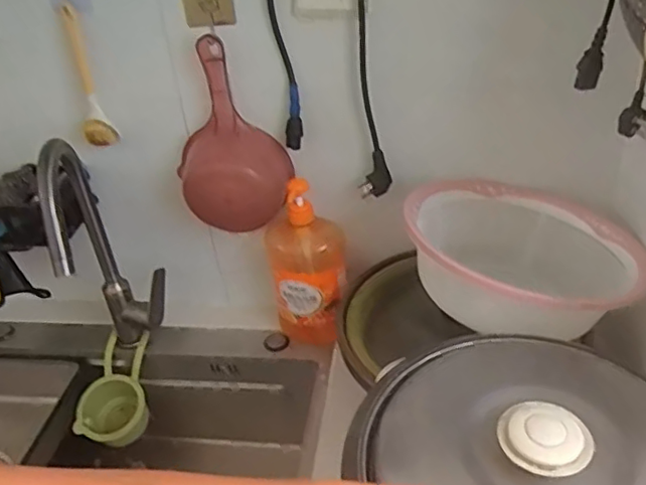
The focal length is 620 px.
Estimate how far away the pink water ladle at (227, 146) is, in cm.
86.4
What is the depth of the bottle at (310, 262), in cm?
91.2
